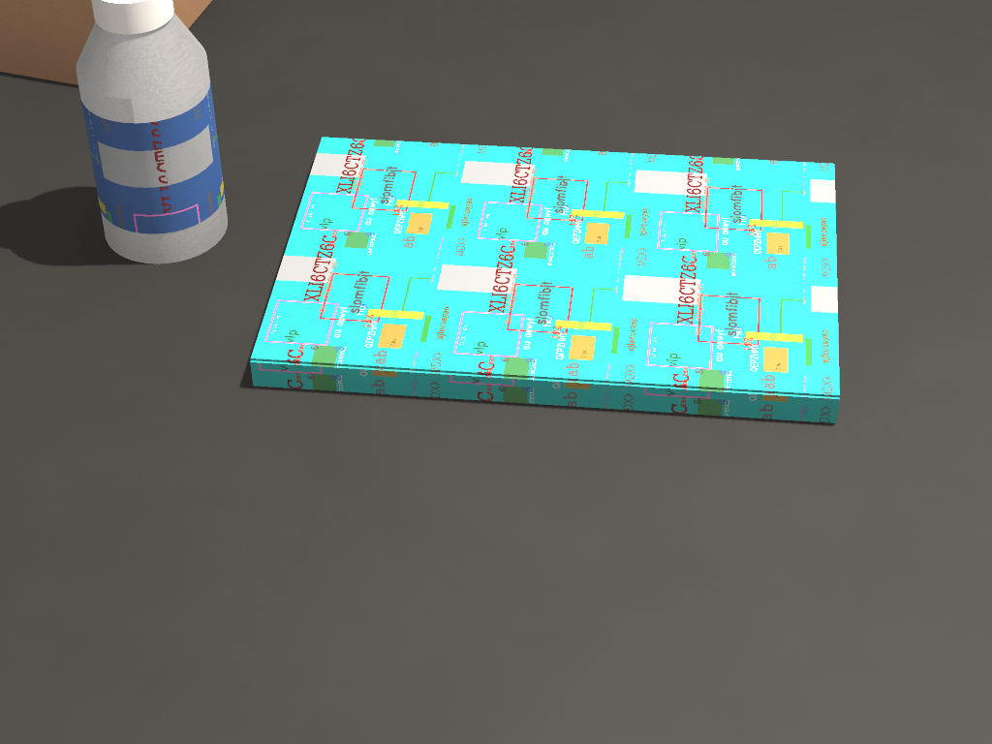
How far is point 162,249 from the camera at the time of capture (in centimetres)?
80.4

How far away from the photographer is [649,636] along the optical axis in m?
0.653

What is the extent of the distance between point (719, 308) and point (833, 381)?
0.057 m

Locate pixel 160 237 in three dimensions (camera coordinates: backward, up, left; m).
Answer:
(-0.800, 0.053, 0.134)

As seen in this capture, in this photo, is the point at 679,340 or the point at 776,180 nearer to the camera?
the point at 679,340

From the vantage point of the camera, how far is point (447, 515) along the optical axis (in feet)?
2.285

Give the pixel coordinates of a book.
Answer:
[560, 280]

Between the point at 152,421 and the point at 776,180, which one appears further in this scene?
the point at 776,180

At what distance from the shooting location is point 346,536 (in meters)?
0.690

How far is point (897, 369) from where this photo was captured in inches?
29.60

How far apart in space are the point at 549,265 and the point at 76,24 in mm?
258

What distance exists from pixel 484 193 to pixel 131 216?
0.142m

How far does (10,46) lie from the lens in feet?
2.981

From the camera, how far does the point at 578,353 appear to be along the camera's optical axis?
0.743 meters

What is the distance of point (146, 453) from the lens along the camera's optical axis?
72.3 centimetres

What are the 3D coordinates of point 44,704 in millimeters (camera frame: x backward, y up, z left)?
(-635, -105, 143)

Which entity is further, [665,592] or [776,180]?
[776,180]

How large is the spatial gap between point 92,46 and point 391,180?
136 mm
